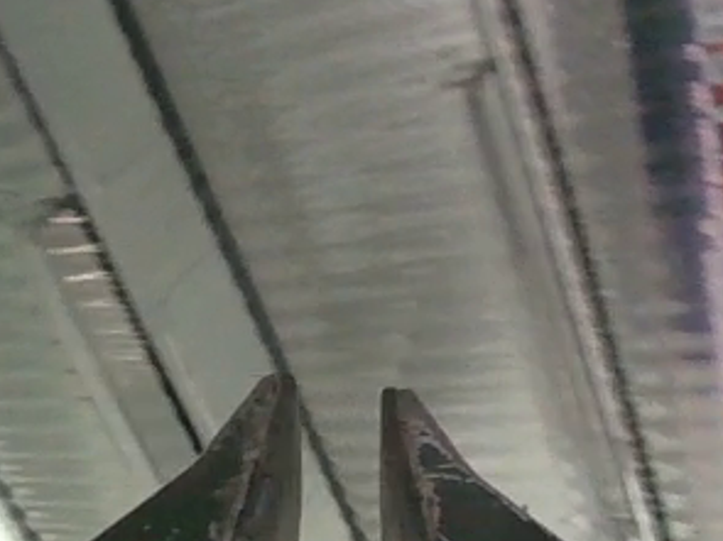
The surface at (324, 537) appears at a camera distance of 17.8 centimeters.
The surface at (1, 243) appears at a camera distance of 15.4 centimeters.
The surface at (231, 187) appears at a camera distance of 15.8 centimeters.
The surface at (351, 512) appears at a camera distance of 17.9 centimeters.
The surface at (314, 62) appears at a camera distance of 14.8 centimeters.
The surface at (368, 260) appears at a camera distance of 16.1 centimeters.
